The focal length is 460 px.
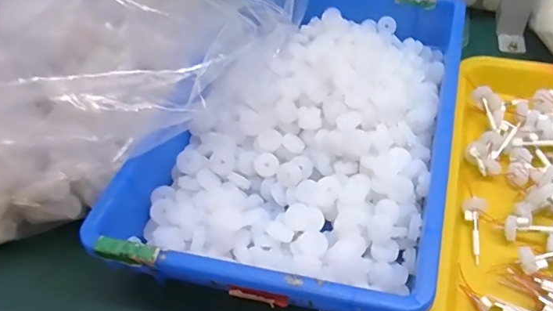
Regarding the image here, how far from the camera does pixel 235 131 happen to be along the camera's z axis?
40.7cm

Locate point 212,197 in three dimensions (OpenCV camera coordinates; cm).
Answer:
(-5.0, 3.4, 37.2)

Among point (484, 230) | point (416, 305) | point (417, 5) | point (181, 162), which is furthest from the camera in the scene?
point (417, 5)

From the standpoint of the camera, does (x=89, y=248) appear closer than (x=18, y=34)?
Yes

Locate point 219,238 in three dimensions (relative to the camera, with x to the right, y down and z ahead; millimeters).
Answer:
(-41, 62, 343)

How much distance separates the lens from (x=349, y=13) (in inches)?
20.85

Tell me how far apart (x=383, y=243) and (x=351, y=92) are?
0.14 meters

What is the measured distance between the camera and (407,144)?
37.4cm

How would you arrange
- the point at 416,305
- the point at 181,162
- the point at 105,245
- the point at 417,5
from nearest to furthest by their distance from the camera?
the point at 416,305 < the point at 105,245 < the point at 181,162 < the point at 417,5

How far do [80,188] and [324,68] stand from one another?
0.741 ft

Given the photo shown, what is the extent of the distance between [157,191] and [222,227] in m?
0.08

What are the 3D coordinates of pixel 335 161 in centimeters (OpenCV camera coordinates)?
(5.1, 0.6, 38.7)

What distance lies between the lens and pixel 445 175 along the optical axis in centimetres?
32.6

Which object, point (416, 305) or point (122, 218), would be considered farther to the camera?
point (122, 218)

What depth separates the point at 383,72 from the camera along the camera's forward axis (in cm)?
41.7

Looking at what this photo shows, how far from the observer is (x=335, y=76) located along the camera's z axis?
401 millimetres

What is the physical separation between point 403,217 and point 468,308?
0.267ft

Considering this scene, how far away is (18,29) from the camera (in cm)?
41.6

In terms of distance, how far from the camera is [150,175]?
1.269ft

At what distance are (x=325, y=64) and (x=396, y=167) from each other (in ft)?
0.39

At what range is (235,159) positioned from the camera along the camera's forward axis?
1.323 feet

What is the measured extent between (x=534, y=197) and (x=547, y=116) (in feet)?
0.31
